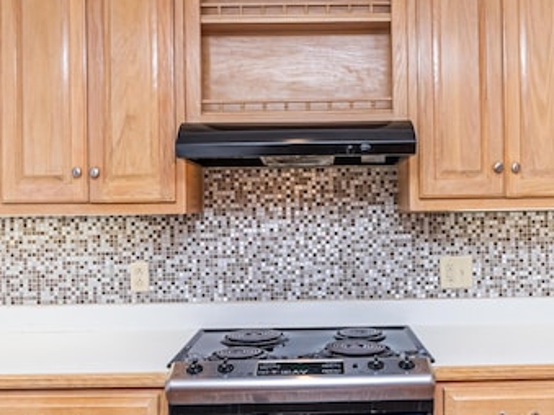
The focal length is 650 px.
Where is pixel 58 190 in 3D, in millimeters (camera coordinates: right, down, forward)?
(-699, -54, 2122)

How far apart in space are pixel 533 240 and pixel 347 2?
109 cm

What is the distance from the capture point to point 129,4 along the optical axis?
7.02ft

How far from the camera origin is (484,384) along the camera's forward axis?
5.71 feet

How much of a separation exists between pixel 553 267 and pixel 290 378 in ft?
3.86

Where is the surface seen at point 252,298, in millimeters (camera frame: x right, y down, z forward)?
(-88, 333, 2378)

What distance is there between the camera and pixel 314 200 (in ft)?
7.82

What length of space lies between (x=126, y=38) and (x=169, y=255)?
772mm

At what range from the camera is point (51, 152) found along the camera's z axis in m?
2.12

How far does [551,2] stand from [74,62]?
5.08ft

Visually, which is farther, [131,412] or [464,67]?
[464,67]

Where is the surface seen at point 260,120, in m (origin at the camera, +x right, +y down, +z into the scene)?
(-0.05, -0.28, 2.13)

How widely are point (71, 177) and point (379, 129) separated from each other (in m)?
0.99

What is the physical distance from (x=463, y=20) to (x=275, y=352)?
1.22 m

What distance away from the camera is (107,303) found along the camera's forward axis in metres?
2.39

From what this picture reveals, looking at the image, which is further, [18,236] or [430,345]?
[18,236]

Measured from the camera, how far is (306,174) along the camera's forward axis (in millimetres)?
2389

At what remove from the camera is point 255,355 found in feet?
6.22

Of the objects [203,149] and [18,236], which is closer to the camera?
[203,149]

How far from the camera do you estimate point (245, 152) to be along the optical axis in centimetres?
197

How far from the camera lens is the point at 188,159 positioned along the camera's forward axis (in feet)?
6.60
